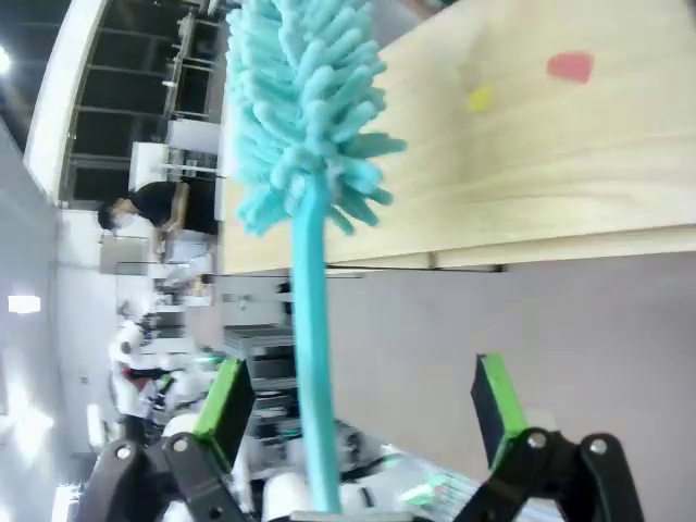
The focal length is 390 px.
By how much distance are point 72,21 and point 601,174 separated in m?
6.554

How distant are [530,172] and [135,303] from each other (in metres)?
6.549

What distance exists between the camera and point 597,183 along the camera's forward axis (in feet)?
0.596

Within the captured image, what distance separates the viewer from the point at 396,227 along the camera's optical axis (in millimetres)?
323

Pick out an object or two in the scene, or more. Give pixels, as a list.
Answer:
- duster (299, 103)

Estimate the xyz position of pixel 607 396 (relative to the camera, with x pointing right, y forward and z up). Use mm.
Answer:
(364, 448, -178)

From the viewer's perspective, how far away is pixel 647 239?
0.163 metres

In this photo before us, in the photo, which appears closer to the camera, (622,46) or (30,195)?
(622,46)

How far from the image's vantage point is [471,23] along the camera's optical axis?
0.813ft

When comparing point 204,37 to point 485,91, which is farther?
point 204,37

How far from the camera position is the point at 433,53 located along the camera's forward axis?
28.3cm

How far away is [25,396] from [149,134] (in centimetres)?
405.3

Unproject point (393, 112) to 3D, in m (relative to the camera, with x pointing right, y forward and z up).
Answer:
(0.040, 0.326, 0.138)

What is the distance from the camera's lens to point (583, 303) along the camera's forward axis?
19.34 inches

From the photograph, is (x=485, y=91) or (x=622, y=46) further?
(x=485, y=91)

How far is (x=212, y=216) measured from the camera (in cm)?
250.4

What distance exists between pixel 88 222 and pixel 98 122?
5.188ft

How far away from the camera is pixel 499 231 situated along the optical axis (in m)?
0.239
